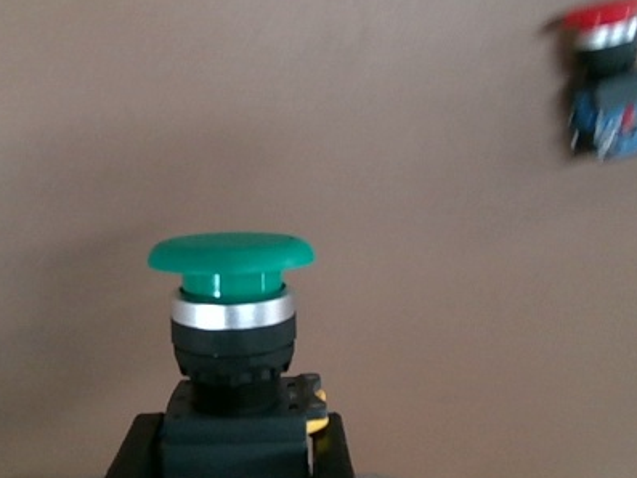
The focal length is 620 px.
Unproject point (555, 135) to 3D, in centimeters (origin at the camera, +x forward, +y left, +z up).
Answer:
(34.9, -13.0, 5.7)

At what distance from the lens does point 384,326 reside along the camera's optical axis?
1.193 ft

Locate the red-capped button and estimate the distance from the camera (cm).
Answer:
[607, 74], 32.2 cm

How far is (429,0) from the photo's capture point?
32.0 centimetres

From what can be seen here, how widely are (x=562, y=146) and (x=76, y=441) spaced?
323mm

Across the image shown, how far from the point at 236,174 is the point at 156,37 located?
0.080 m

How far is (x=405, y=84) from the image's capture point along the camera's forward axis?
0.329 metres

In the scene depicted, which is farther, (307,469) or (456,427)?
(456,427)

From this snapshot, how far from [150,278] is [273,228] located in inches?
2.87

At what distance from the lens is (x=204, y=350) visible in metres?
0.140

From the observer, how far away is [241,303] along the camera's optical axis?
0.455ft

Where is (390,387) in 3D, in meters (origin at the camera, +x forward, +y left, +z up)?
(0.374, -0.042, -0.088)

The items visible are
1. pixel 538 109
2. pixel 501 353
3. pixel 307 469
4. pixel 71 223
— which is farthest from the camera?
pixel 501 353

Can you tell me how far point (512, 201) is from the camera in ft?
1.165

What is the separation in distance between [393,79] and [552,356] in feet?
0.635

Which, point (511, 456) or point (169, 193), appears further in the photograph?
point (511, 456)

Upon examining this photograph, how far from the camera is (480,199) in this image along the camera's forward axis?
1.155 ft

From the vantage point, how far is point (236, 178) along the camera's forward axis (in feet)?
1.080
